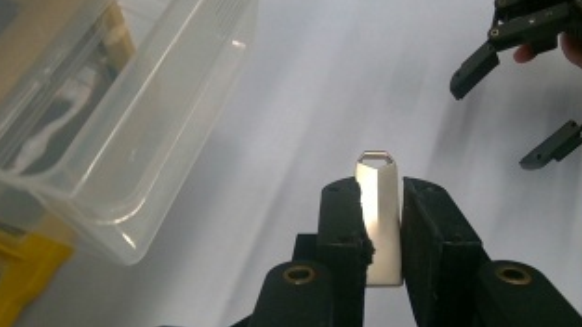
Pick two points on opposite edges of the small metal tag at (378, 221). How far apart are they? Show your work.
Real span: about 3.3 cm
Edges: (378, 151), (378, 287)
Span in pixels = 287 - 151 = 136 px
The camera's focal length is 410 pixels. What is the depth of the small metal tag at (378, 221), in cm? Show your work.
Depth = focal length * real span / span in pixels = 410 * 3.3 / 136 = 9.9 cm
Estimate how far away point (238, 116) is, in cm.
31.2
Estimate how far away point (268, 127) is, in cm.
31.3
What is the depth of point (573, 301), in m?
0.30
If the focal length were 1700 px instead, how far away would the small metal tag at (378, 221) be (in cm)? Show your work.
Depth = focal length * real span / span in pixels = 1700 * 3.3 / 136 = 41.2 cm
